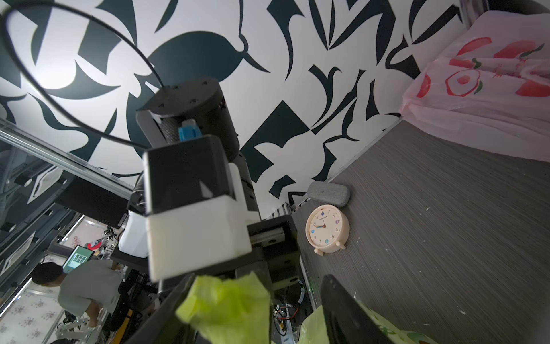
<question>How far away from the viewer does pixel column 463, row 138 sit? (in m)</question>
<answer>0.413 metres</answer>
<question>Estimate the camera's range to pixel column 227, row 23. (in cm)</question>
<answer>45.1 centimetres</answer>
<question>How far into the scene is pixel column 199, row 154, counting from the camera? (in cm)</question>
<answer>7.3 centimetres</answer>
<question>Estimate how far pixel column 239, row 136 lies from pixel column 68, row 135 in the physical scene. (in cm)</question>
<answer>47.0 centimetres</answer>
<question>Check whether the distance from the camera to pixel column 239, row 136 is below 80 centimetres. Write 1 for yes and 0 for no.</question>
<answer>1</answer>
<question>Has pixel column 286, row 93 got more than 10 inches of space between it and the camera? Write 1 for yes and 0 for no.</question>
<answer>1</answer>
